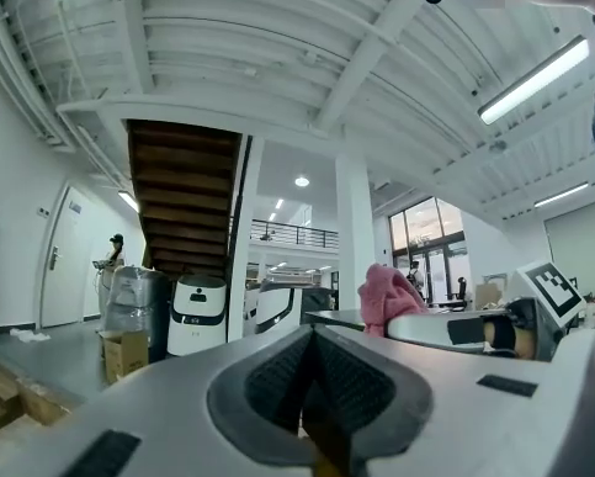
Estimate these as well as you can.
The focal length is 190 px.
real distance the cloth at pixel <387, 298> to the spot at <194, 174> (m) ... 2.5
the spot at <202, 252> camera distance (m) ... 2.7
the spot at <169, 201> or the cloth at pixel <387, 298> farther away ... spot at <169, 201>
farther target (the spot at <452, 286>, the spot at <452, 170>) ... spot at <452, 286>
